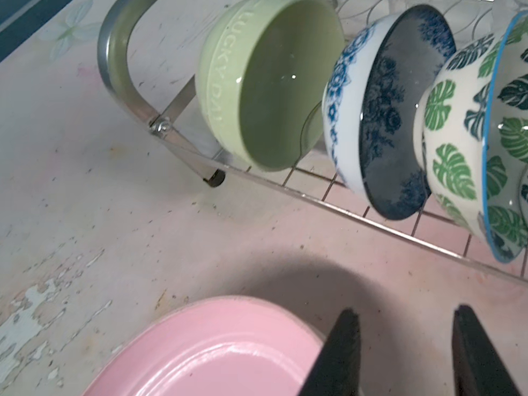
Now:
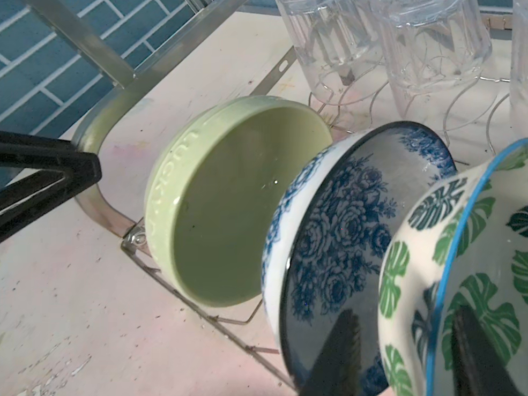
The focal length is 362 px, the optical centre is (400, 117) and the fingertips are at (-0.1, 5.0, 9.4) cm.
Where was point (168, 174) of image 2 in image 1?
[230, 45]
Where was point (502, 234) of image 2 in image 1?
[496, 103]
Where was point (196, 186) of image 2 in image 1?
[248, 60]
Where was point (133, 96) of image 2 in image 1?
out of view
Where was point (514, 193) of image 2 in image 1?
[507, 67]
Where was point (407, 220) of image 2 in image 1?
[445, 68]
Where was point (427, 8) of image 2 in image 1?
out of view
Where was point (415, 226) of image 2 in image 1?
[455, 67]
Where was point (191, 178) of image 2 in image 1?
[251, 49]
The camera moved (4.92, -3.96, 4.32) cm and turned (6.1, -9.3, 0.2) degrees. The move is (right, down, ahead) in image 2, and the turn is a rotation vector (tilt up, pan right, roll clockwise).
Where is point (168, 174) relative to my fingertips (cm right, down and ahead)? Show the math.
In image 1: (230, 45)
Lens distortion: small
With the camera's turn undone = (230, 45) rotated by (-6.1, 9.3, -0.2) degrees = (299, 88)
Disparity in x = 299 − 168 = 131 px
Pixels from centre = 299 − 400 = -101 px
Depth = (focal length × move right − pixels from centre × move ahead) / disparity = (362 × 4.92 − (-101) × 4.32) / 131 = (1781.04 − (-436.32)) / 131 = 2217.36 / 131 = 16.9 cm
Right of the camera ≈ -10.9 cm
Down from the camera ≈ 2.5 cm
From the fingertips = (right, down, depth) − fingertips = (-10.9, 2.5, 16.9) − (-0.1, 5.0, 9.4) = (-10.8, -2.5, 7.5) cm
Between the fingers? no
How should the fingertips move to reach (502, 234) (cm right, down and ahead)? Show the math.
In image 1: (496, 103)
Lens distortion: small, but non-square pixels can throw off triangulation
Depth ≈ 18.7 cm
Right of the camera ≈ 5.3 cm
Down from the camera ≈ 5.6 cm
From the fingertips = (right, down, depth) − fingertips = (5.3, 5.6, 18.7) − (-0.1, 5.0, 9.4) = (5.4, 0.6, 9.3) cm
Between the fingers? no
